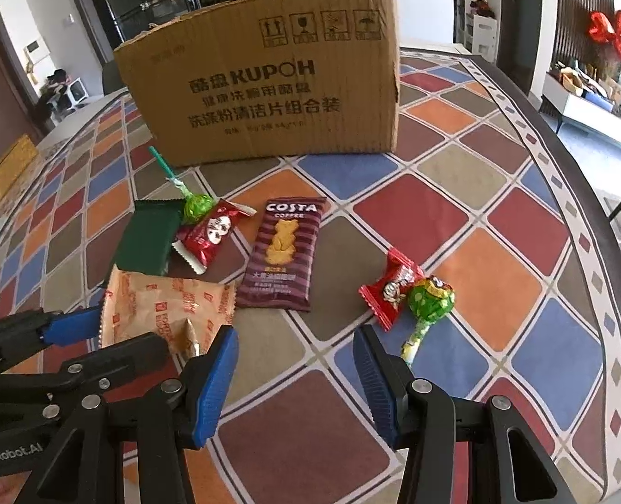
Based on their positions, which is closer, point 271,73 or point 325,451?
point 325,451

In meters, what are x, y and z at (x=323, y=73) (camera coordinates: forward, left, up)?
(0.178, -0.011, 0.130)

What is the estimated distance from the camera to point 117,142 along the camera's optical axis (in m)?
0.373

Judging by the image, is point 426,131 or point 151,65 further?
point 426,131

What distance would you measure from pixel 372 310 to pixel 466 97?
335 mm

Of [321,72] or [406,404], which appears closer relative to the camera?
[406,404]

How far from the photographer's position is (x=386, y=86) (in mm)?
180

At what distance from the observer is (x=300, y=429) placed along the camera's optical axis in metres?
0.124

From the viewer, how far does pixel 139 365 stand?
101mm

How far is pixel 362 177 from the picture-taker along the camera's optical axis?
0.226m

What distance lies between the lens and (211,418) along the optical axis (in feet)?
0.229

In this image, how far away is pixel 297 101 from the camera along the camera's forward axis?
20.1cm

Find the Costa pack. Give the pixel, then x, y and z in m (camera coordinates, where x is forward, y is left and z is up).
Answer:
(284, 255), at (0.179, 0.016, -0.002)

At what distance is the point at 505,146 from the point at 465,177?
92mm

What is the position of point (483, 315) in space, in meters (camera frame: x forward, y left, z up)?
(0.146, -0.104, -0.038)

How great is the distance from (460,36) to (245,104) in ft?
12.738

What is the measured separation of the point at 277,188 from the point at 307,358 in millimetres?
141

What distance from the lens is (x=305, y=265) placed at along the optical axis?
0.564 ft
